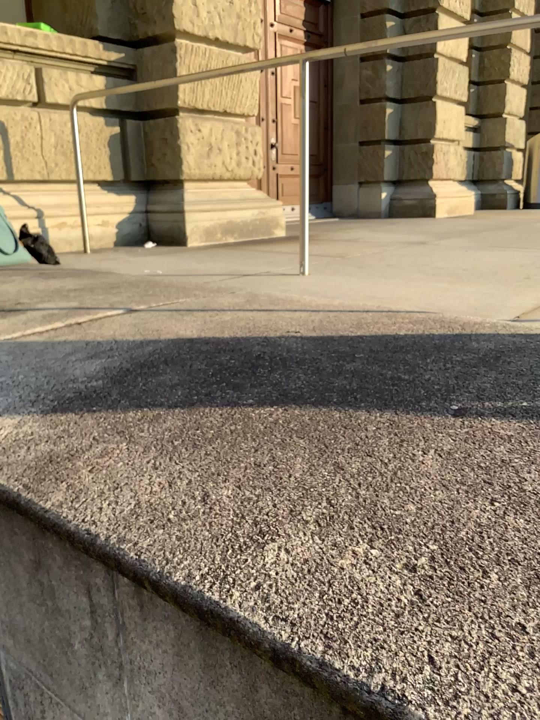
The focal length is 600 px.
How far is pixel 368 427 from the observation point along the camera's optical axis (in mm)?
963

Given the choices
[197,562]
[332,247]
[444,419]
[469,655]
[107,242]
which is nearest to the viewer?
[469,655]

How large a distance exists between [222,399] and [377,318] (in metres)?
0.86

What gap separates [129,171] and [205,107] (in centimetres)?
77

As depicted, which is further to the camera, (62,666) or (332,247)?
(332,247)

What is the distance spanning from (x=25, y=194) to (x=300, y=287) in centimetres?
245

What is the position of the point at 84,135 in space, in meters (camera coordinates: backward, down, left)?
(-4.32, -1.56, 1.32)

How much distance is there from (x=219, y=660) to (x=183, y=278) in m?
2.05

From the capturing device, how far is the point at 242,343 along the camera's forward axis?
1.50 metres

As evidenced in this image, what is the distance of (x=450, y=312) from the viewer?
2014mm

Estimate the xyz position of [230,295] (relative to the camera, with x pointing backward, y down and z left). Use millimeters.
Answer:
(-2252, -212, 143)

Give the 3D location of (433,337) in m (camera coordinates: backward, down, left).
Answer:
(-1.56, -0.04, -0.43)

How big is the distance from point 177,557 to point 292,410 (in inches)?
16.8

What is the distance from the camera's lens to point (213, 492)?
79cm

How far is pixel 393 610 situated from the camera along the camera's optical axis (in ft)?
1.86

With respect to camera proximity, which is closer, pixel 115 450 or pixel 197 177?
pixel 115 450

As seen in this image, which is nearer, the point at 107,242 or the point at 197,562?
the point at 197,562

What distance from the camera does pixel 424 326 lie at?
173cm

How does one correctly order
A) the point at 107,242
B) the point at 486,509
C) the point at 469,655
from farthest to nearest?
the point at 107,242 → the point at 486,509 → the point at 469,655

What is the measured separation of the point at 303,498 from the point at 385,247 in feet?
10.2

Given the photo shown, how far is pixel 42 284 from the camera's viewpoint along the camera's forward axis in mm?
2502

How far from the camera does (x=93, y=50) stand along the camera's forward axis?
4270 mm

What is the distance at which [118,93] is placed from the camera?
451cm
